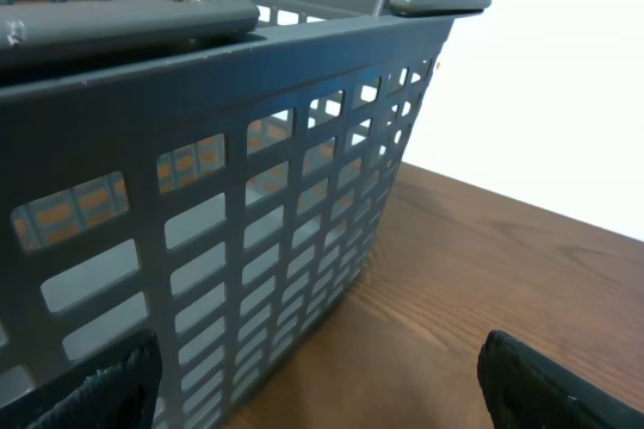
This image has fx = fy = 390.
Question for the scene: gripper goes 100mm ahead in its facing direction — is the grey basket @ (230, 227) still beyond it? Nope.
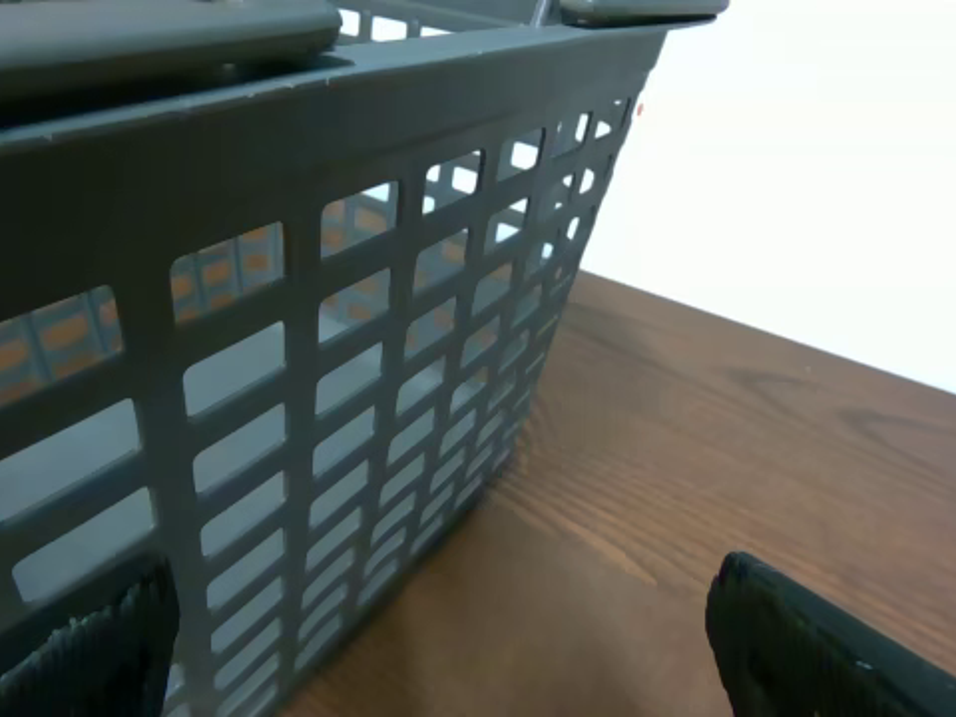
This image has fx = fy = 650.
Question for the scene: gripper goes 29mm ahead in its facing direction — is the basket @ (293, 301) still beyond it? Yep.
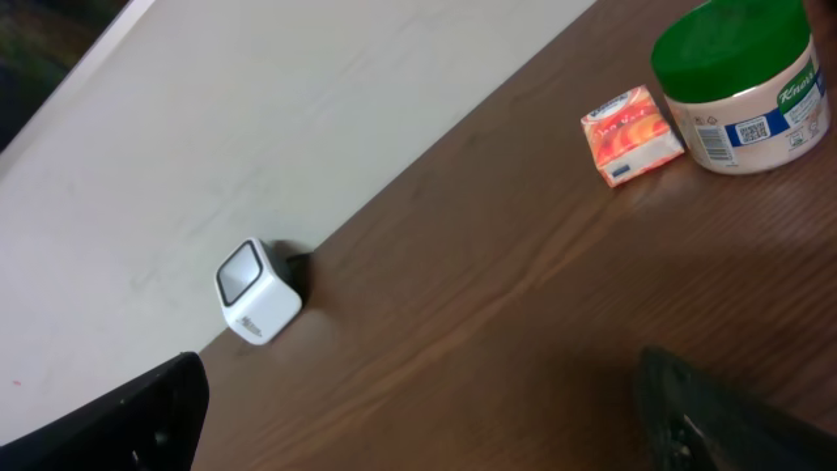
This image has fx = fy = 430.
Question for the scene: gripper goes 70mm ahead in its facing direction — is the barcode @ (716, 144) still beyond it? Yep.
